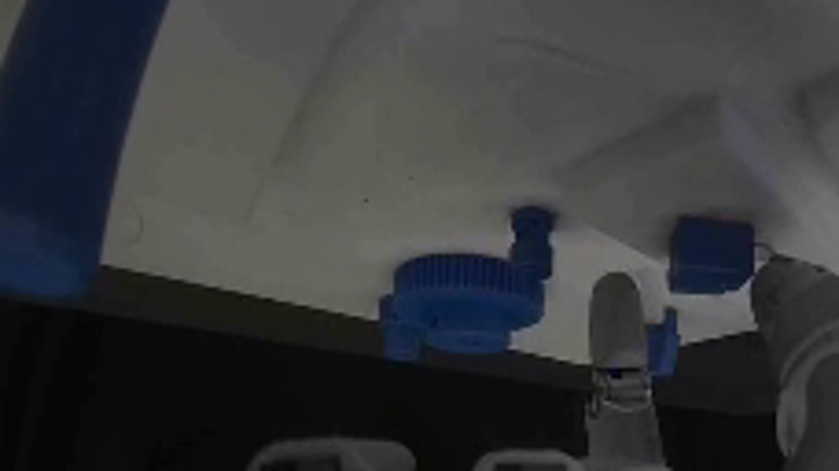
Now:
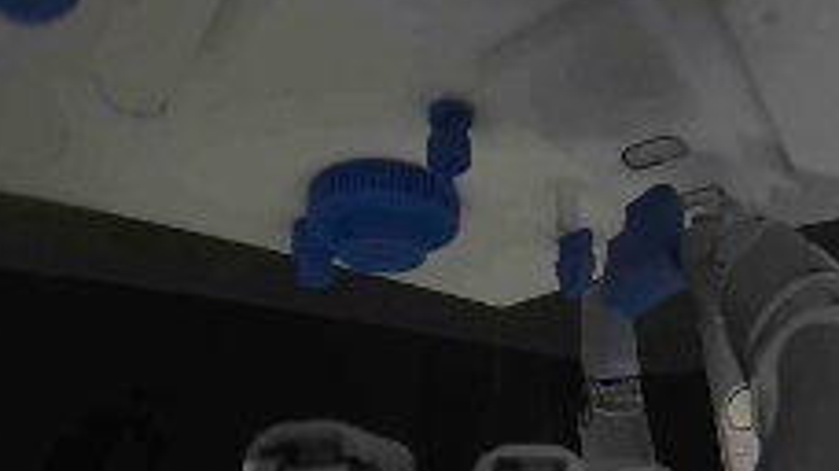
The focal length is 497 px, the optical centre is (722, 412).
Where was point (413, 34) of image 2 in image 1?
[488, 153]
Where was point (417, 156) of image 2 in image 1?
[500, 252]
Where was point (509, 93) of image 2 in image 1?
[591, 203]
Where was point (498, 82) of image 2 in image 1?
[579, 193]
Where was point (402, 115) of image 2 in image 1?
[484, 220]
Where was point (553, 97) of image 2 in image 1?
[637, 212]
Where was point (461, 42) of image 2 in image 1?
[539, 159]
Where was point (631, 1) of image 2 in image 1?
[717, 127]
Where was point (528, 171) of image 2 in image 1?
[613, 263]
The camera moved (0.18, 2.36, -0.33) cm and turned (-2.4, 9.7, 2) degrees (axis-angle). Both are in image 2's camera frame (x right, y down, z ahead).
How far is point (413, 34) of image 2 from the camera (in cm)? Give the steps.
In image 1: (488, 153)
Lens distortion: too large to triangulate
Estimated depth ≈ 9.7 cm
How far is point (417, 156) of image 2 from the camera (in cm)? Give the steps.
In image 1: (500, 252)
Lens distortion: too large to triangulate
Estimated depth ≈ 14.6 cm
